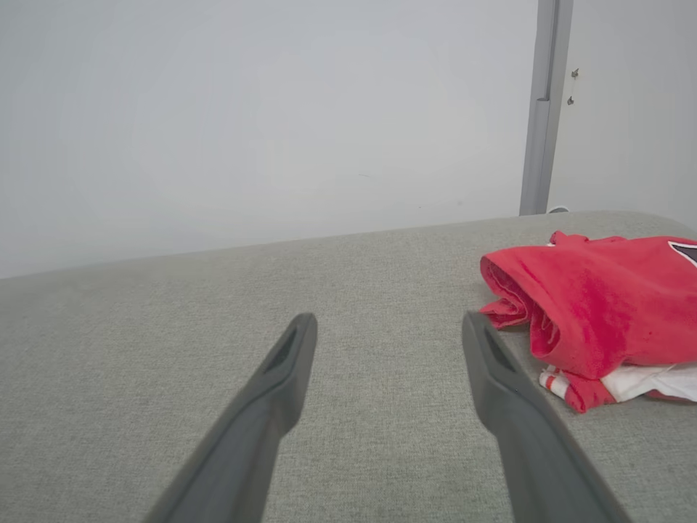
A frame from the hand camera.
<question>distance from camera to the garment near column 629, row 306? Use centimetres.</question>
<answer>The distance from the camera to the garment near column 629, row 306 is 19.3 cm.</answer>
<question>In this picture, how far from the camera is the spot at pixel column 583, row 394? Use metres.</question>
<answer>The depth of the spot at pixel column 583, row 394 is 0.187 m.</answer>
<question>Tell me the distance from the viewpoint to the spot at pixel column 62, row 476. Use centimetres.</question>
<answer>Measured from the camera, the spot at pixel column 62, row 476 is 23.2 cm away.</answer>
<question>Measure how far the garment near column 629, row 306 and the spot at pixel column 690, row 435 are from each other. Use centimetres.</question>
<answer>Between the garment near column 629, row 306 and the spot at pixel column 690, row 435, the distance is 7.5 cm.</answer>
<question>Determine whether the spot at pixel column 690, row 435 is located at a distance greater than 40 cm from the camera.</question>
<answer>No.</answer>
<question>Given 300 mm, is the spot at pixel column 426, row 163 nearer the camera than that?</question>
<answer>No.</answer>
